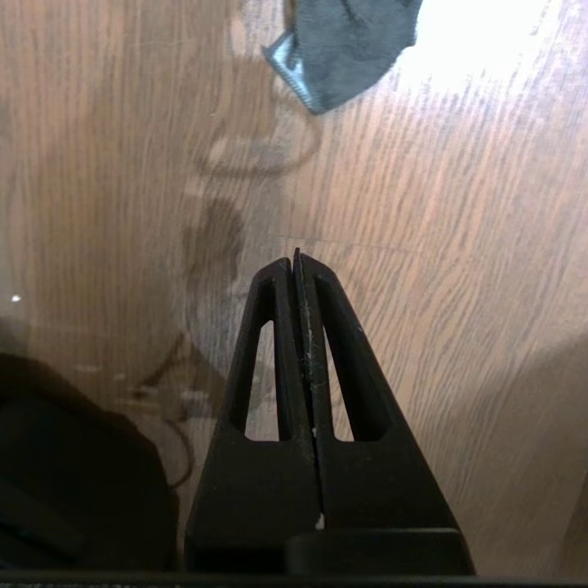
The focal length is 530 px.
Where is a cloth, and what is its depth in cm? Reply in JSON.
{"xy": [347, 45], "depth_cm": 34.9}
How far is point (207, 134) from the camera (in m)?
0.429
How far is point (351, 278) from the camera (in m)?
0.481
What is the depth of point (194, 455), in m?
0.596
